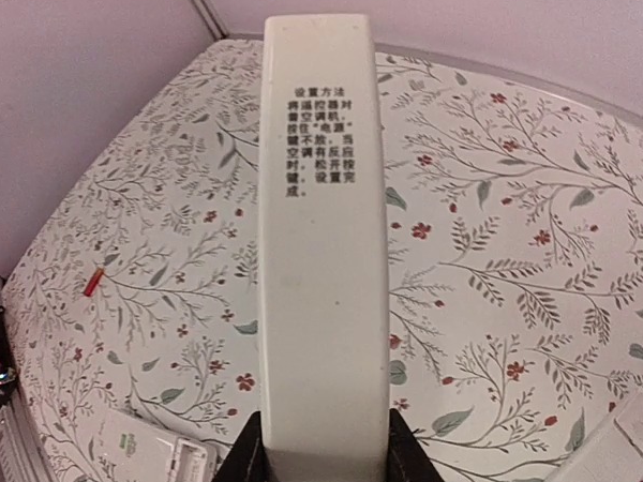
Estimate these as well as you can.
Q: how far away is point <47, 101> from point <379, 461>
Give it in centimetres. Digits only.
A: 76.8
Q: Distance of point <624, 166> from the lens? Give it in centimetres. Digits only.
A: 26.6
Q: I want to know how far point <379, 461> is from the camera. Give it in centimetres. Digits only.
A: 7.2
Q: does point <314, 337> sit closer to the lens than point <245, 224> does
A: yes
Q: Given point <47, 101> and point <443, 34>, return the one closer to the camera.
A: point <443, 34>
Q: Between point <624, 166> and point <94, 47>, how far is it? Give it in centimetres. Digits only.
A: 84.6
